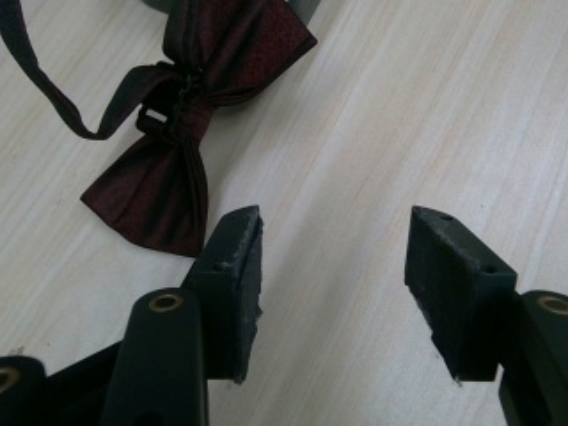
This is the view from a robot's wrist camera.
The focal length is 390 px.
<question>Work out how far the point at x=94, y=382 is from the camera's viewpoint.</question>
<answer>The depth of the point at x=94, y=382 is 0.064 metres.</answer>
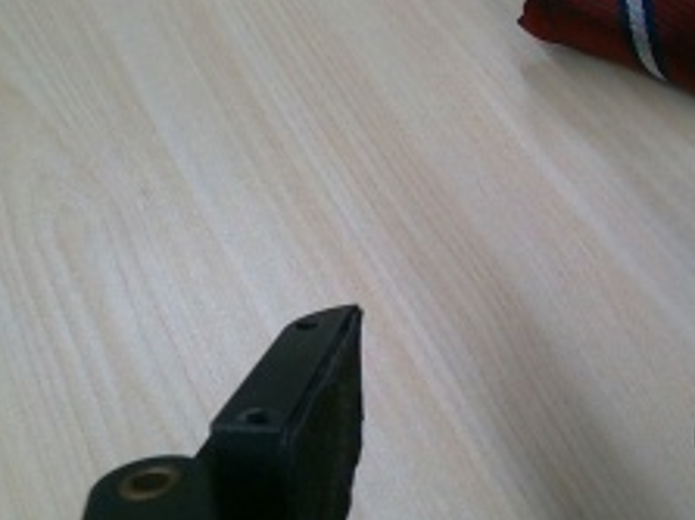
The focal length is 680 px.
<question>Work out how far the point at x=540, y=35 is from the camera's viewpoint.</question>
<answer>The depth of the point at x=540, y=35 is 0.169 metres.</answer>
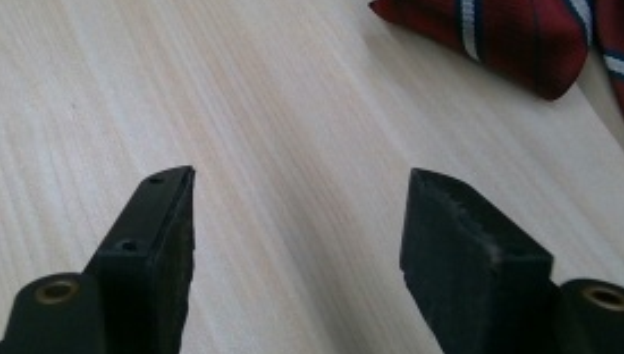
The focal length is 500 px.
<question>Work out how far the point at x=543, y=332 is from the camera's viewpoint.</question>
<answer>The depth of the point at x=543, y=332 is 0.077 metres.</answer>
